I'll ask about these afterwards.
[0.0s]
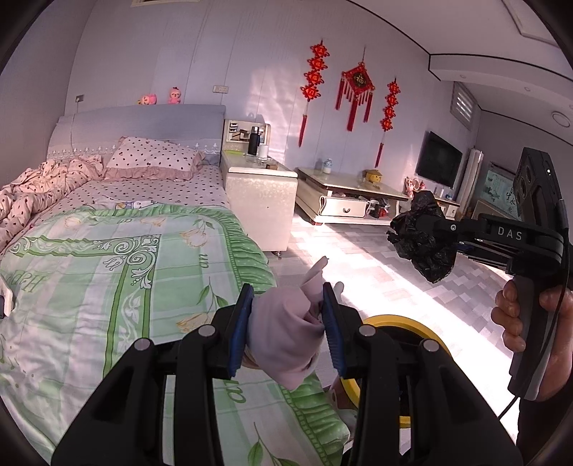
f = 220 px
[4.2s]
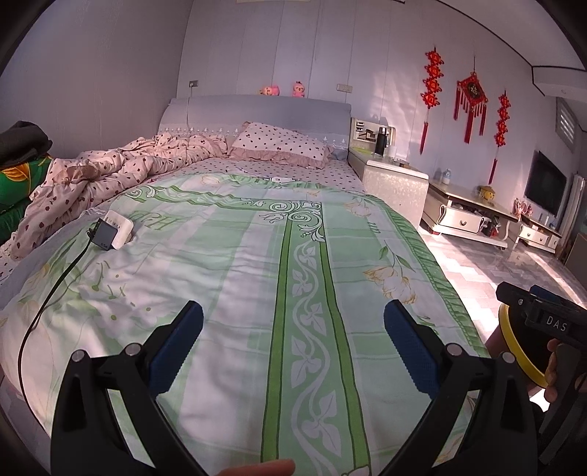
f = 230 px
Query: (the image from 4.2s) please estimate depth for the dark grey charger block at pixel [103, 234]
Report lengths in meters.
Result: 0.39
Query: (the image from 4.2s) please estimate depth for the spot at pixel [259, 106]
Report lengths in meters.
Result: 1.92
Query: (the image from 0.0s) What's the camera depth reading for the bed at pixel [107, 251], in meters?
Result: 0.51
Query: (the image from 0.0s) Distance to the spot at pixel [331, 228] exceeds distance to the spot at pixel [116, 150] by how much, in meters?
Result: 0.98
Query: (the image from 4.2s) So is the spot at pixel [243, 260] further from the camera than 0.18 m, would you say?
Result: Yes
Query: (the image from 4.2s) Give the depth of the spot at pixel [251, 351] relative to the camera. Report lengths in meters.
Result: 0.25
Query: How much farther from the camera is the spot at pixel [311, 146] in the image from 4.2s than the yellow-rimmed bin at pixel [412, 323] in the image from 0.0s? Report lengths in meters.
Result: 1.22
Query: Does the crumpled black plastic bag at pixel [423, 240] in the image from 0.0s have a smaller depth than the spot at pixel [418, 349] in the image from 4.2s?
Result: No
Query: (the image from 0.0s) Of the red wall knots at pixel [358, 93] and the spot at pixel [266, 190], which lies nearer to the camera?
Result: spot at pixel [266, 190]
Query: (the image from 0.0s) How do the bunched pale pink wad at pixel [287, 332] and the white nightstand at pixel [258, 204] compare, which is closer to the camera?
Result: bunched pale pink wad
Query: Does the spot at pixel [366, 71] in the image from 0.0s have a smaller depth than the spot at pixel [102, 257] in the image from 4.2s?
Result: No
